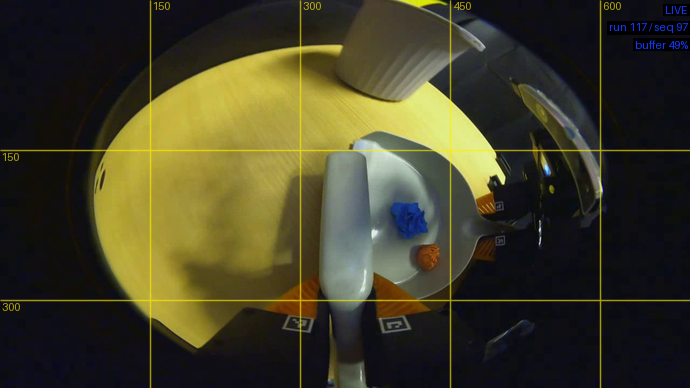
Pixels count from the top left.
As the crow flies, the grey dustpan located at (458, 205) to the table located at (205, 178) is 313 millimeters.
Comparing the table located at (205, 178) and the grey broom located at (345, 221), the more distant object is the table.
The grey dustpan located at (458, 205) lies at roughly 182 millimeters from the camera.
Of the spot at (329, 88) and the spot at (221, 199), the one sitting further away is the spot at (329, 88).
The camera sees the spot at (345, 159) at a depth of 140 millimeters.
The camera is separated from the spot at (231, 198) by 161 millimeters.
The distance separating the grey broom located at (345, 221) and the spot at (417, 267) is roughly 127 millimeters.
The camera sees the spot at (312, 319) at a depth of 68 millimeters.
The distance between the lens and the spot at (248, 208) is 164 millimeters.
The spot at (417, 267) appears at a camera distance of 175 millimeters.
